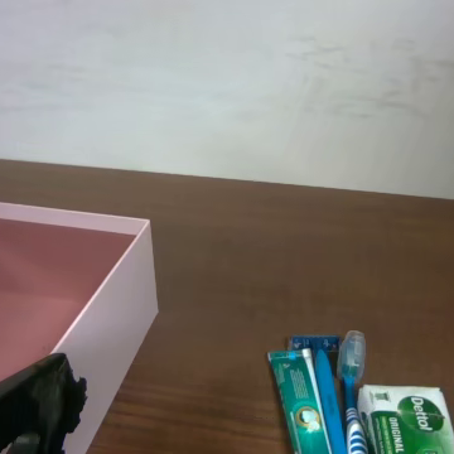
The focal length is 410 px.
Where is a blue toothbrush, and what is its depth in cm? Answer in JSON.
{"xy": [353, 347], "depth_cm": 30.7}
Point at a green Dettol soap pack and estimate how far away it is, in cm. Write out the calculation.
Pixel: (404, 410)
Edge pixels: (362, 419), (449, 419)
Apparent size = 449 − 362 = 87 px
True size ≈ 5.2 cm
Depth = focal length × true size / apparent size = 410 × 5.2 / 87 = 24.5 cm
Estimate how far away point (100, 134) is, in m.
0.620
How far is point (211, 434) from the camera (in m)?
0.262
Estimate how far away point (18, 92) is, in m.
0.597
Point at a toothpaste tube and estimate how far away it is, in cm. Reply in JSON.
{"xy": [291, 363], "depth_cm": 30.6}
